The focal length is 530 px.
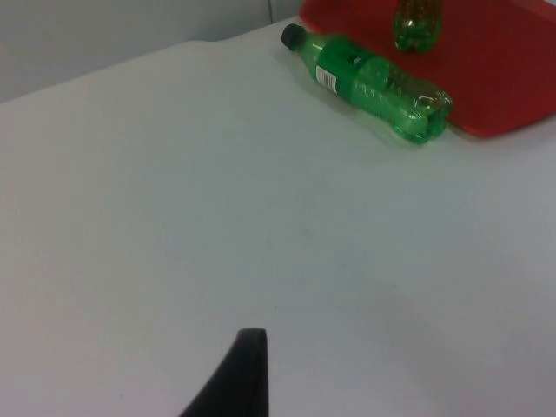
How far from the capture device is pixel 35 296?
482mm

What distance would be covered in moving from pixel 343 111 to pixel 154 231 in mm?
258

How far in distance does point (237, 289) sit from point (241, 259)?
0.109 feet

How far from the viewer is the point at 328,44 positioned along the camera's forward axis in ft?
2.00

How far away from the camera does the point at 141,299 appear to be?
0.47 meters

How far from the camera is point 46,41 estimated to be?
65.8cm

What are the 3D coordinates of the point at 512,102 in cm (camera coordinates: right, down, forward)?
(25.6, -12.8, 59.5)

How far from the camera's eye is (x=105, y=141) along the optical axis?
2.031 ft

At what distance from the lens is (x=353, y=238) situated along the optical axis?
495 mm

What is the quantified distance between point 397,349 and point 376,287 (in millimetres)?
59

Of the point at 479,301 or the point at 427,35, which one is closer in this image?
the point at 479,301

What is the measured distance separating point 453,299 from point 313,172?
7.65 inches

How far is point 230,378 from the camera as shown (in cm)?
9.1

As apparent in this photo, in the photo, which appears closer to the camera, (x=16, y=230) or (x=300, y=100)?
(x=16, y=230)

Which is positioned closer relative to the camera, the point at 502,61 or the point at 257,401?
the point at 257,401

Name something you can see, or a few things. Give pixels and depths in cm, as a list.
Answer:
- upright bottle (415, 24): 64.7 cm
- tray (505, 79): 62.5 cm

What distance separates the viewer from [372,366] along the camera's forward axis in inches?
16.22

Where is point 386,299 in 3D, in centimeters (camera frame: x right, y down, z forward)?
(8.8, 6.8, 45.0)
